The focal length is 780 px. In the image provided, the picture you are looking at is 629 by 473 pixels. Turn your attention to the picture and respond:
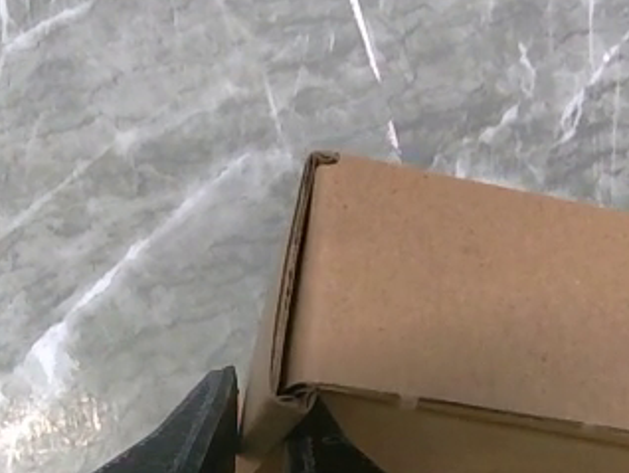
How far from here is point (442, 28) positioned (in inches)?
10.39

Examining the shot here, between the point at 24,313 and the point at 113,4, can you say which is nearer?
the point at 24,313

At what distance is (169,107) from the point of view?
23.5 centimetres

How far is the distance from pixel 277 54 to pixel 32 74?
0.07m

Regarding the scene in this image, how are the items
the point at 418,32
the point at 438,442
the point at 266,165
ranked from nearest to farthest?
1. the point at 438,442
2. the point at 266,165
3. the point at 418,32

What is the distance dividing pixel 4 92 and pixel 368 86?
11.0 centimetres

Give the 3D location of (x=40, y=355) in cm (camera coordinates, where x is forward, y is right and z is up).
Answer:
(20.4, -7.4, -3.2)

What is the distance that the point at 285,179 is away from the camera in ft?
0.77

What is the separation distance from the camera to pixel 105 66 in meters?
0.23

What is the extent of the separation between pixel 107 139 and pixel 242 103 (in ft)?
0.14

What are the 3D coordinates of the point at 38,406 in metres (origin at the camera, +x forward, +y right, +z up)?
(0.200, -0.073, -0.045)

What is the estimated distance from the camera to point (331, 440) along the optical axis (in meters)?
0.10

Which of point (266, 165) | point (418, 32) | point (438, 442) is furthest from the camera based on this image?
point (418, 32)

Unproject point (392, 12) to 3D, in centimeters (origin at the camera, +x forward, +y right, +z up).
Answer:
(26.2, 2.6, 7.3)

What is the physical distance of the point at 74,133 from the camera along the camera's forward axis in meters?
0.23

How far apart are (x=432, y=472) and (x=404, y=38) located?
0.14m

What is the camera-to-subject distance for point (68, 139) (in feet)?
0.74

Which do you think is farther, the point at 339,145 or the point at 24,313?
the point at 339,145

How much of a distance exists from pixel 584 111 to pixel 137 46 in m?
0.15

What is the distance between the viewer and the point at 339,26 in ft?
0.84

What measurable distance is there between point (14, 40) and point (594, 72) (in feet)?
0.62

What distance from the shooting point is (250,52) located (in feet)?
0.81
